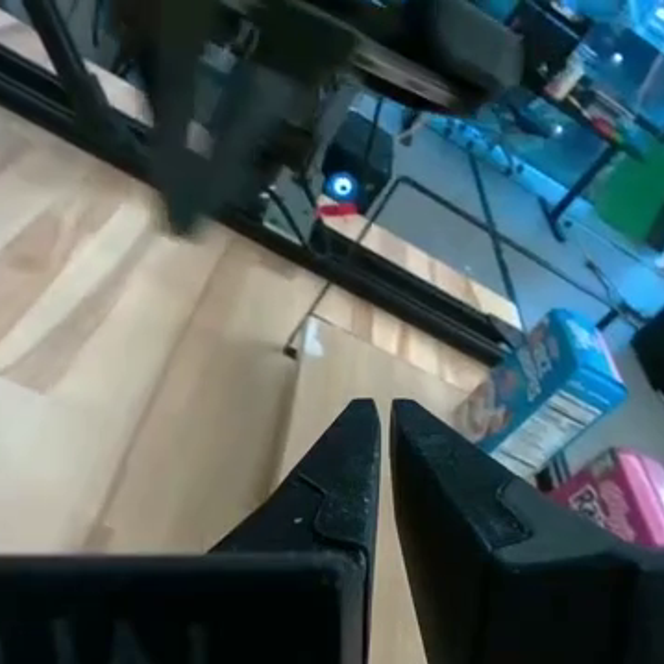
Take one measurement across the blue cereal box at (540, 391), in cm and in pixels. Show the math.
Actual size ≈ 7.7 cm
Opposite edges: (507, 358), (581, 430)
Size in the image = √((581 - 507)² + (430 - 358)²) = 103 px
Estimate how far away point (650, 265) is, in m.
4.394
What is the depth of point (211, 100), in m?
0.179
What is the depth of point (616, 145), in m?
3.919
